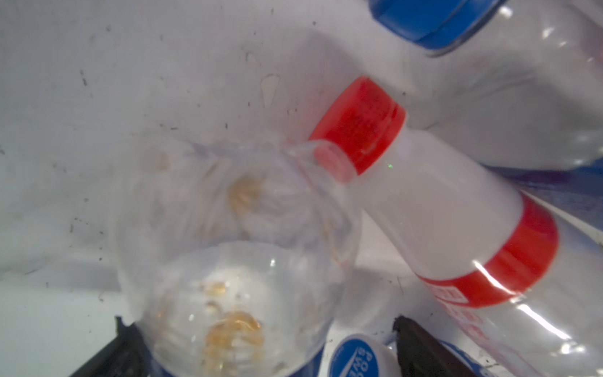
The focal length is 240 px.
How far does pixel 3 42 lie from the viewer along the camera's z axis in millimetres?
68

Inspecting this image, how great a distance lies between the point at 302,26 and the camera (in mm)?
86

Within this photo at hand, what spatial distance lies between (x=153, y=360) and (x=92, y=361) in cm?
1.7

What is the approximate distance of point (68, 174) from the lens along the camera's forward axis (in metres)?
0.082

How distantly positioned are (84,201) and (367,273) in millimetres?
127

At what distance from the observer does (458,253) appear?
8.3 cm

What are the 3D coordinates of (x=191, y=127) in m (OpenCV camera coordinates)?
(-0.041, -0.021, 0.087)

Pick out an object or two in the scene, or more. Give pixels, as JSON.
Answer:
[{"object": "small clear bottle", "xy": [236, 289]}]

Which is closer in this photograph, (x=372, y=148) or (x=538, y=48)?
(x=372, y=148)

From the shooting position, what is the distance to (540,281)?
82mm

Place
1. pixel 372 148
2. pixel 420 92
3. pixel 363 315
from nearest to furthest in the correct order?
pixel 372 148, pixel 420 92, pixel 363 315

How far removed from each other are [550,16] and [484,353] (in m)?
0.166

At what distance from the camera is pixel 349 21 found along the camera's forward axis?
89mm

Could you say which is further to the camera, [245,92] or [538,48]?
[538,48]

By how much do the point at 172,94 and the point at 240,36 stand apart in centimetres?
3.0

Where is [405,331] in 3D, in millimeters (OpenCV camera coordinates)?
(38, 50, 94)

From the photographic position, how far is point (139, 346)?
7.8 centimetres

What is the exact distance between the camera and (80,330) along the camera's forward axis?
3.92 inches
